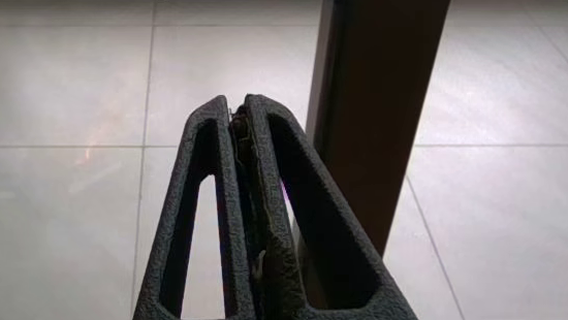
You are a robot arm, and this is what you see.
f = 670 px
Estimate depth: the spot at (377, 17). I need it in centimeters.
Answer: 58.6cm.
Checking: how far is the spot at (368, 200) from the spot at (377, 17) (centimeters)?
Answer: Roughly 23.7cm in a straight line.
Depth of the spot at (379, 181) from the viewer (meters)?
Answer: Around 0.735m.
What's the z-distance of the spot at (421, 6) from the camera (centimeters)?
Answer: I'd say 58.3cm.
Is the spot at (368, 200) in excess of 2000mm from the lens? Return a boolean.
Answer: False
